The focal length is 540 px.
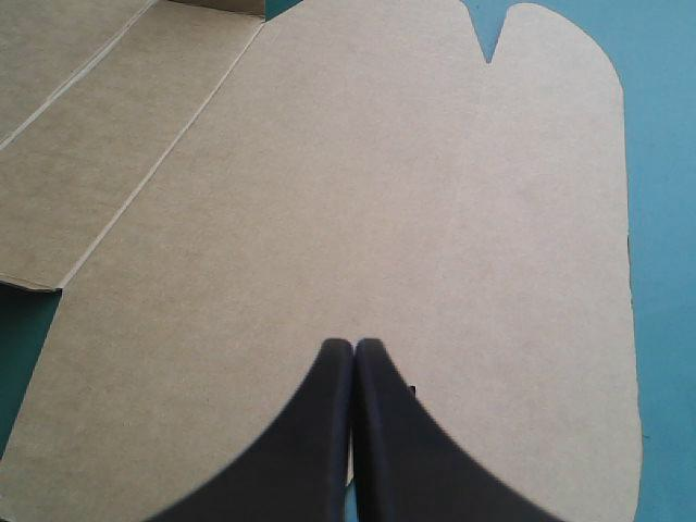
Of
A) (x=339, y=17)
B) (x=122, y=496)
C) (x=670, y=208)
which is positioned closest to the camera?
(x=122, y=496)

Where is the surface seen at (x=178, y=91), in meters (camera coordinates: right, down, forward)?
(-0.115, -0.099, 0.371)

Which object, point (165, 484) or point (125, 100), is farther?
point (125, 100)

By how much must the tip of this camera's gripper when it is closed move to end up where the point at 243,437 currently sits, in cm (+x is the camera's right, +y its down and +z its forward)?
(-4.5, 5.3, 10.6)

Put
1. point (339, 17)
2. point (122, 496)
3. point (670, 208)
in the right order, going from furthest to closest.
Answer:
point (339, 17), point (670, 208), point (122, 496)

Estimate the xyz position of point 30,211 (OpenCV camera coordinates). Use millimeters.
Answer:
(-173, -13, 297)

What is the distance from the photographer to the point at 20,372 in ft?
0.794

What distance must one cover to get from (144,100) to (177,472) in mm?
244

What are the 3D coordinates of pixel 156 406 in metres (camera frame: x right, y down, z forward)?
(-0.083, 0.074, 0.235)

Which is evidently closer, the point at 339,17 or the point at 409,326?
the point at 409,326

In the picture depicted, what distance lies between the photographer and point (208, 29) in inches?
16.42

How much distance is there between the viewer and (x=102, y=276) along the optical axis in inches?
10.82

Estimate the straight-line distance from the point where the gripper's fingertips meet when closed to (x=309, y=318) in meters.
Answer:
0.146

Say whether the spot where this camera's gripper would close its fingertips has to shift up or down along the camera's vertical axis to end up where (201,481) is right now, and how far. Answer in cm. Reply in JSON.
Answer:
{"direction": "down", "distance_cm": 6.6}

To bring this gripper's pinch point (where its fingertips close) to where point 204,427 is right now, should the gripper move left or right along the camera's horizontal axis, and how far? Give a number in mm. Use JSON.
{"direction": "left", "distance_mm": 62}

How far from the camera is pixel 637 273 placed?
0.972 ft

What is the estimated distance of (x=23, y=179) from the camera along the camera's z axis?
0.311 m

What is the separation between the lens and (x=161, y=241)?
290 millimetres

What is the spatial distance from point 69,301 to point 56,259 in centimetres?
2.9

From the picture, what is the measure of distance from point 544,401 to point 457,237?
9.8cm

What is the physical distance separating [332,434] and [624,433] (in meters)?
0.211

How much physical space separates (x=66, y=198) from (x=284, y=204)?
0.121 metres

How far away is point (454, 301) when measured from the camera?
0.278 metres

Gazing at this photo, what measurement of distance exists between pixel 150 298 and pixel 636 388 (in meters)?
0.237

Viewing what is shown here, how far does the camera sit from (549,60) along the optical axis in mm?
423

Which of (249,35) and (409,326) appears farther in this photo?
(249,35)

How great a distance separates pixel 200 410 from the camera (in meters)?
0.235
